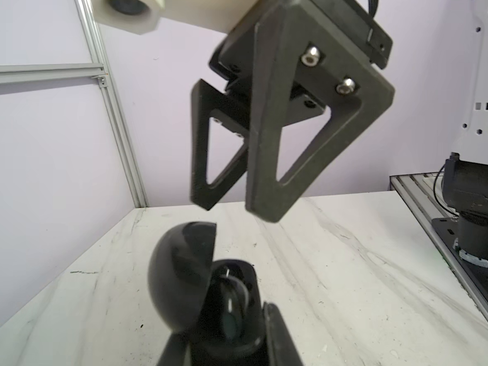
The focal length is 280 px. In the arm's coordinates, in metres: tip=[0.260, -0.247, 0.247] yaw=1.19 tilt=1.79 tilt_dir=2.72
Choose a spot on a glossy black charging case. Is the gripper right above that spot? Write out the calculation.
Glossy black charging case: pixel (181, 275)
Where the gripper would land: (232, 320)
Error right in the picture ≈ -0.011 m
Error up in the picture ≈ -0.007 m, ignoring height (the point only appears above the landing spot because of the viewpoint)
Picture right, in the arm's axes = (cos(yaw), sin(yaw)) = (cos(1.19), sin(1.19)) = (0.372, 0.928)
Picture up, in the arm's axes = (-sin(yaw), cos(yaw)) = (-0.928, 0.372)
Move = error right · picture right + error up · picture up = -0.011 · (0.372, 0.928) + (-0.007) · (-0.928, 0.372) = (0.002, -0.013) m
Goal = tip + move = (0.260, -0.247) + (0.002, -0.013) = (0.262, -0.260) m
Length of the move = √(0.002² + (-0.013)²) = 0.013 m
Lined up (within 0.02 m)? 0.013 < 0.02, so yes
